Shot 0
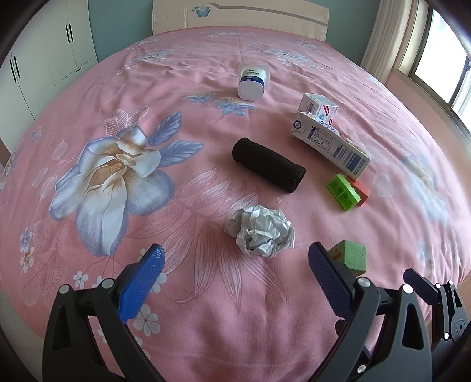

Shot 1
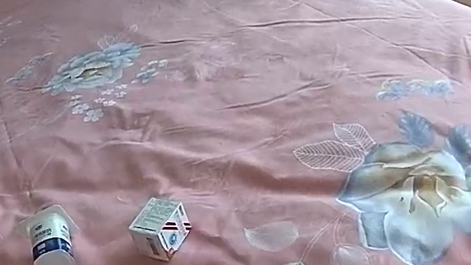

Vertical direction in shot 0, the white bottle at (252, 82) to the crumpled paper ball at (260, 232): down.
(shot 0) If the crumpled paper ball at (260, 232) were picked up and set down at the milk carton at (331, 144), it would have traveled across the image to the right.
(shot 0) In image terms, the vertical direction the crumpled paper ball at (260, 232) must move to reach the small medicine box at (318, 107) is up.
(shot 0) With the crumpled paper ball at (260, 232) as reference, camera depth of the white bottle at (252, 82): farther.
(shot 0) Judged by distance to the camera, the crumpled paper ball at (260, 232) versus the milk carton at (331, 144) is closer.
